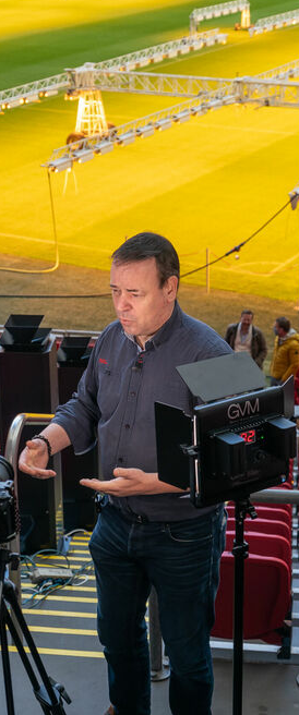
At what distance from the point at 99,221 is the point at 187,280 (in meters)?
4.68

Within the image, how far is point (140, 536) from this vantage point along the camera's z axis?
3.72m

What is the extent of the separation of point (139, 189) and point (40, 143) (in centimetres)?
633

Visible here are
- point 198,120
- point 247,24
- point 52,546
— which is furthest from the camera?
point 247,24

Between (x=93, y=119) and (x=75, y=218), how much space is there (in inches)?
272

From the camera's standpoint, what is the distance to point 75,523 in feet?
22.0

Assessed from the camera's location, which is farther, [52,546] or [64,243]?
[64,243]

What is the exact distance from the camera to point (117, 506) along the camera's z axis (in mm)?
3818

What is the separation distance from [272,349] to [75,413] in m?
14.2

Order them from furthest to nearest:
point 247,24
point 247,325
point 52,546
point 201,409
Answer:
point 247,24
point 247,325
point 52,546
point 201,409

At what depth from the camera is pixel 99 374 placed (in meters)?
3.85

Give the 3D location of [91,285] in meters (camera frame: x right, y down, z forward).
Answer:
(-1.22, -1.51, 21.44)

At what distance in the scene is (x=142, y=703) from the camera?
3.98 meters

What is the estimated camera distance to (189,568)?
368cm

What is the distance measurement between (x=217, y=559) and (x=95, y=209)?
23265 mm

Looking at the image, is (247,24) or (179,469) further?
(247,24)

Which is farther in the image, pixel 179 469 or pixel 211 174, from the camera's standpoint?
pixel 211 174

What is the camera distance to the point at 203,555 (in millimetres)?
3701

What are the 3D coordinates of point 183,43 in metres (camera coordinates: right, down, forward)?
(1.37, -12.52, 40.76)

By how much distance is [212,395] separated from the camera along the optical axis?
3296 millimetres

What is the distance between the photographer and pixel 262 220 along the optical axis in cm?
2561

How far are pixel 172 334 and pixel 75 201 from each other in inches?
947

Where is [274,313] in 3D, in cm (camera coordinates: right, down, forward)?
(238, -84, 1965)
